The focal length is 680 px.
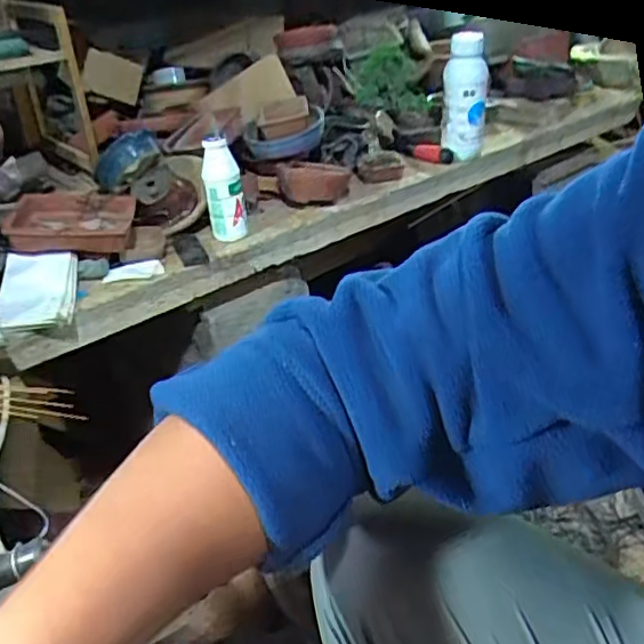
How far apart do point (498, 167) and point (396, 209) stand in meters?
0.260

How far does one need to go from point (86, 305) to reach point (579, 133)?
959 millimetres

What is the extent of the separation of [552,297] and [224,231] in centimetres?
67.5

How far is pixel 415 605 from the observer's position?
15.77 inches

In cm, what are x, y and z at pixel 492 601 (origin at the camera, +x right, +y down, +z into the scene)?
(10.2, 16.7, 40.6)

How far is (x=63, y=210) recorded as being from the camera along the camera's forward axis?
3.045ft

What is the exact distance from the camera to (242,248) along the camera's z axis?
3.049ft

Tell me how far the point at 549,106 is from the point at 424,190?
345 millimetres

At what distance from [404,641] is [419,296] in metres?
0.211

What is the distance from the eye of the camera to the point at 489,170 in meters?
1.185

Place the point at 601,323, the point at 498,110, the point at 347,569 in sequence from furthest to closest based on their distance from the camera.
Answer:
the point at 498,110, the point at 347,569, the point at 601,323

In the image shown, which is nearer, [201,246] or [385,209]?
[201,246]

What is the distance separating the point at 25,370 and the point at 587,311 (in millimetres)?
715

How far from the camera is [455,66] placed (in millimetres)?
1013

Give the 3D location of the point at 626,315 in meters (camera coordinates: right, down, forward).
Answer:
(0.124, -0.003, 0.278)

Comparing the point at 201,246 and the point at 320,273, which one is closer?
the point at 201,246

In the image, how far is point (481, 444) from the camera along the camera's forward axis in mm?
325

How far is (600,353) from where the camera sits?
0.281 meters

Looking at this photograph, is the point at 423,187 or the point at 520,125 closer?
the point at 423,187

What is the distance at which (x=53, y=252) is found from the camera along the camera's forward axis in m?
0.849

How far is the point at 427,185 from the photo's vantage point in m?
1.086

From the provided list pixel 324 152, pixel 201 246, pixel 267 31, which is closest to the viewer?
pixel 201 246

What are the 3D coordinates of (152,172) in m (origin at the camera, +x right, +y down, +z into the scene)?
(-0.231, -0.203, 0.928)
